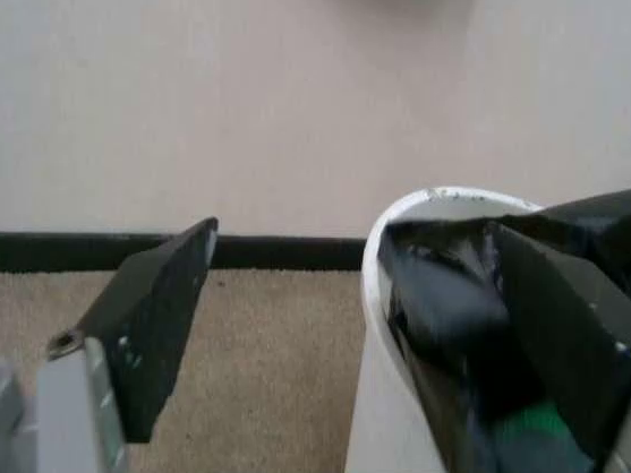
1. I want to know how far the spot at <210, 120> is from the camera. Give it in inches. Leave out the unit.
21.0
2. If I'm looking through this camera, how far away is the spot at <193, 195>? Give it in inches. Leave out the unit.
22.7
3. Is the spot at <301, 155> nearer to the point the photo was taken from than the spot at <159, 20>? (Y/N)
N
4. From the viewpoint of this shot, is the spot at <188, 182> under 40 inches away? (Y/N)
Y
